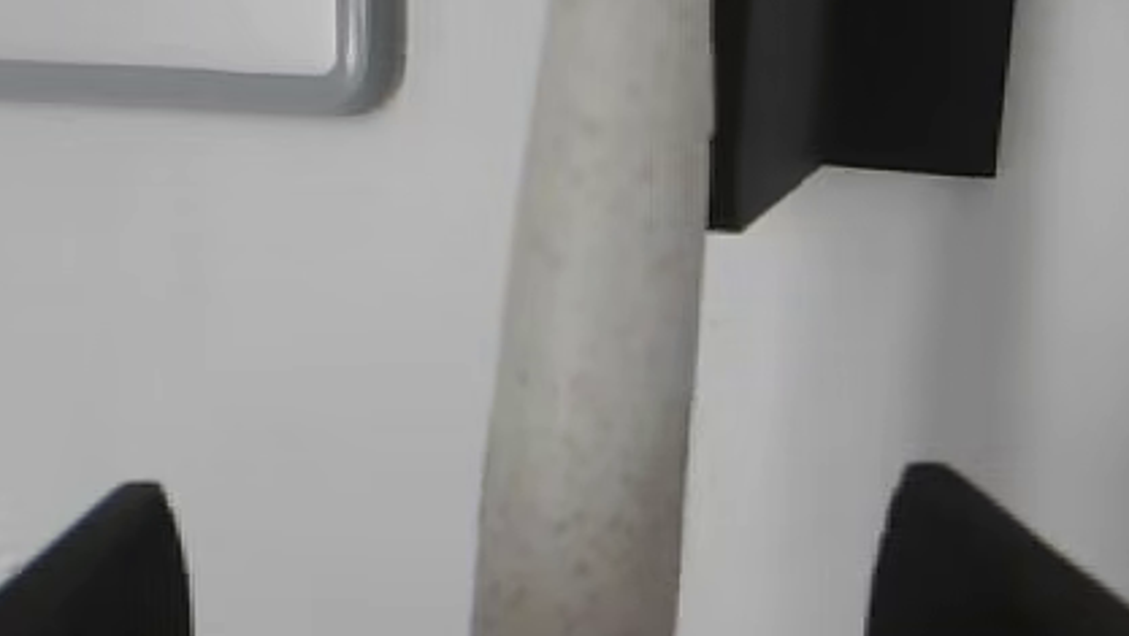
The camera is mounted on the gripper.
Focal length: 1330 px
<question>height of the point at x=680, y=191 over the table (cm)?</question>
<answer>13.8</answer>
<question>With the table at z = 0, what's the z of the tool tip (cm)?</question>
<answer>13.9</answer>
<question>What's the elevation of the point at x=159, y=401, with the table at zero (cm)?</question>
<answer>0.0</answer>
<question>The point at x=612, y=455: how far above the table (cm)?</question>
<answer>14.3</answer>
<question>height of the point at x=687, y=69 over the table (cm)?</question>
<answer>13.6</answer>
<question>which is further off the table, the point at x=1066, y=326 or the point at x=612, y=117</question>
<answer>point at x=612, y=117</answer>
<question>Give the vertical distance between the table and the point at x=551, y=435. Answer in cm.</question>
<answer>14.4</answer>
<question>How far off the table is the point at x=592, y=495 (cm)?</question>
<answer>14.4</answer>
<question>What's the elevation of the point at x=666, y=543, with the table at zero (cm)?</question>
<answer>13.9</answer>
